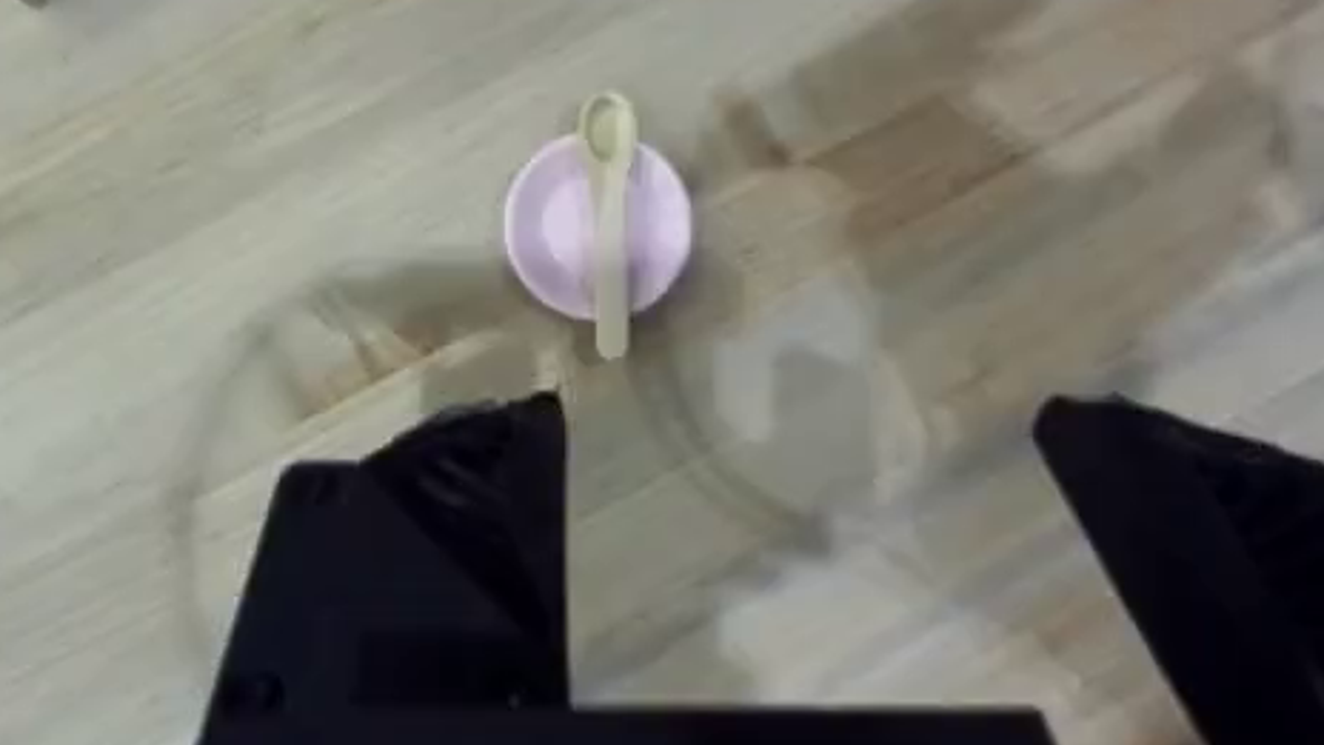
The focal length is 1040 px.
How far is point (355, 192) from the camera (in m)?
0.440
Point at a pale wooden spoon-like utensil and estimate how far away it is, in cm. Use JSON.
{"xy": [606, 124], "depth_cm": 43.3}
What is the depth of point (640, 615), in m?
0.443
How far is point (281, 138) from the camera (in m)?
0.438
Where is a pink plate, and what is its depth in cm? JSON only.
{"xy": [549, 195], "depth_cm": 44.0}
